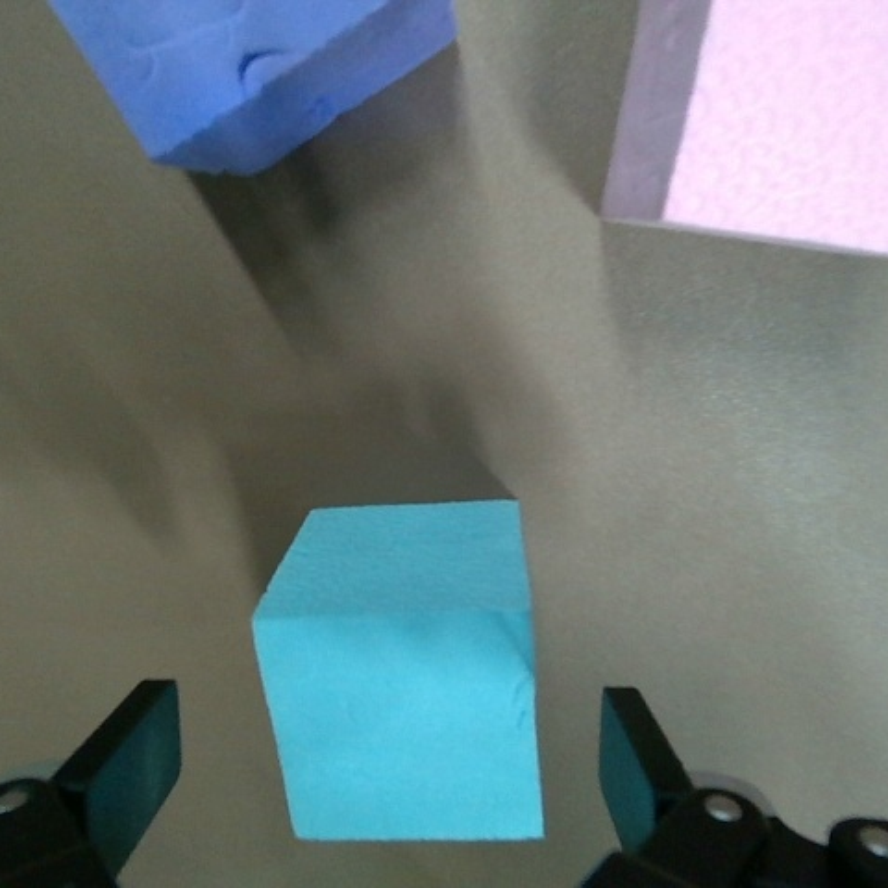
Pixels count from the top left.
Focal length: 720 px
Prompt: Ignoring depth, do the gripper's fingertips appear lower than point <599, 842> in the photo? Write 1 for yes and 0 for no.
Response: 0.

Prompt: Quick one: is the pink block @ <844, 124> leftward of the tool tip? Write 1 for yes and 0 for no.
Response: 0

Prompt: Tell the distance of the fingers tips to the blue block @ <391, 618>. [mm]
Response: 36 mm.

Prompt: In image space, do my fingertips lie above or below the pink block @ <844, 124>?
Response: Below.

